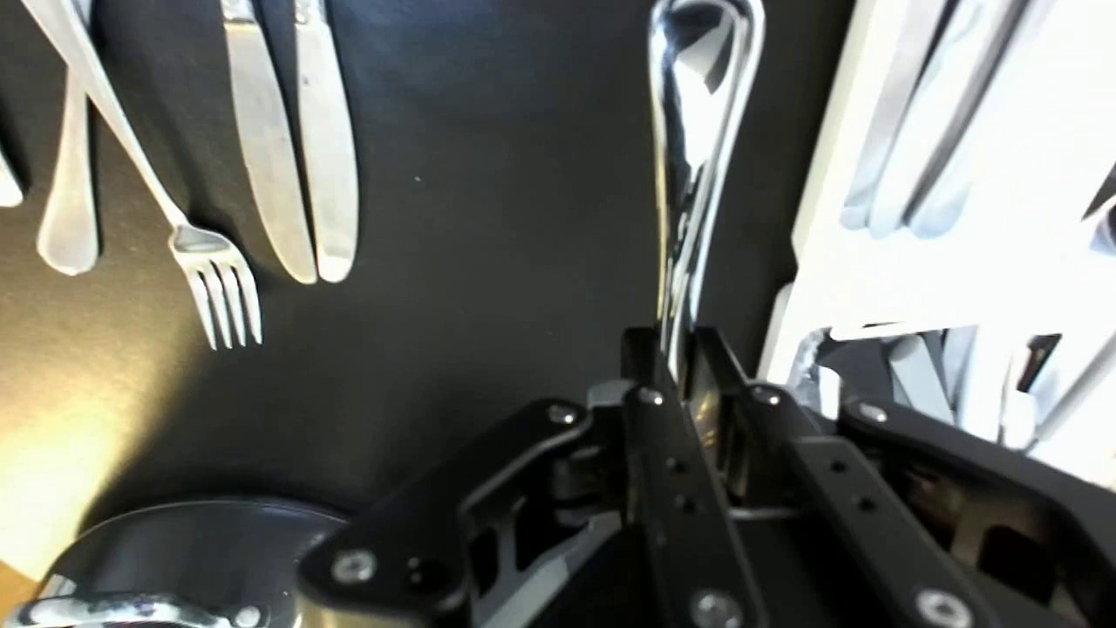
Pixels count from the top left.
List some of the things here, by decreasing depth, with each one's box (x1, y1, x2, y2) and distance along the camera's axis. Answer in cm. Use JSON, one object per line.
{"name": "silver fork", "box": [23, 0, 262, 349], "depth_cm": 27.3}
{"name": "silver table knife", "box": [907, 1, 1051, 238], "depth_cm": 26.9}
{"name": "silver utensil handle", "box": [37, 0, 99, 276], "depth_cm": 25.4}
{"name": "silver table knife", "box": [0, 150, 24, 208], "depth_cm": 24.2}
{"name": "silver table knife", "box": [295, 0, 358, 283], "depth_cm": 23.4}
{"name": "silver table knife", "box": [840, 0, 945, 229], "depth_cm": 23.3}
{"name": "silver table knife", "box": [221, 0, 317, 283], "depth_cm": 22.9}
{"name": "silver utensil handle", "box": [23, 0, 187, 227], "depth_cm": 21.4}

